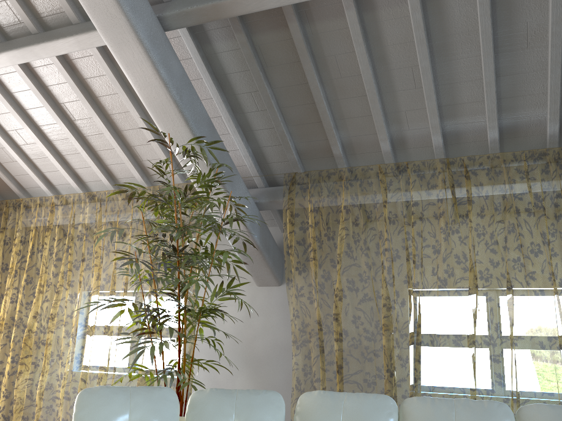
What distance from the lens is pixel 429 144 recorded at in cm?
458

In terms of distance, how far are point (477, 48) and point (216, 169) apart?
220 centimetres

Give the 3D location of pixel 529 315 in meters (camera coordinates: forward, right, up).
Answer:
(9.11, 4.14, -1.76)

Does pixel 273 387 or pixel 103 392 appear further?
pixel 273 387

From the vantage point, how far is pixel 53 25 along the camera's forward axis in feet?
14.5

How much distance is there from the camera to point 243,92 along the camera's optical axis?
456 cm

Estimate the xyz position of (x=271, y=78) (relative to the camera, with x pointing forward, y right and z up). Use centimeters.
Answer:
(439, -8, 107)

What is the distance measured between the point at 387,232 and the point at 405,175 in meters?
1.19

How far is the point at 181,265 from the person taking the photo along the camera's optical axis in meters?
3.67

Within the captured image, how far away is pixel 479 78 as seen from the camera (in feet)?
13.2

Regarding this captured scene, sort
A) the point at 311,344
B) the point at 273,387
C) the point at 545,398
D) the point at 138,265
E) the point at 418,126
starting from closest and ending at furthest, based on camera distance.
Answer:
the point at 138,265 → the point at 418,126 → the point at 273,387 → the point at 545,398 → the point at 311,344

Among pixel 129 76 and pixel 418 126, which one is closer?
pixel 129 76

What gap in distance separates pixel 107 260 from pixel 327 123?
35.9ft

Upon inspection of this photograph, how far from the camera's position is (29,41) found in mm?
4355

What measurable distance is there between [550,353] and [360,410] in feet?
25.6

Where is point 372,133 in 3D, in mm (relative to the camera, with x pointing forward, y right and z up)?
(4616, 776, 657)

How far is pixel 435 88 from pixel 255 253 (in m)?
2.28

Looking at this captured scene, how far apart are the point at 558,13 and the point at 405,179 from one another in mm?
7397

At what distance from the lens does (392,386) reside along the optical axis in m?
14.3

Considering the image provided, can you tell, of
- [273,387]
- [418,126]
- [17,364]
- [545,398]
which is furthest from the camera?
[17,364]

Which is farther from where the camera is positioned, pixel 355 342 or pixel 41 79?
pixel 355 342

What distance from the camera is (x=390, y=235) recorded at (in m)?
10.7

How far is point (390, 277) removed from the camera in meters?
10.6
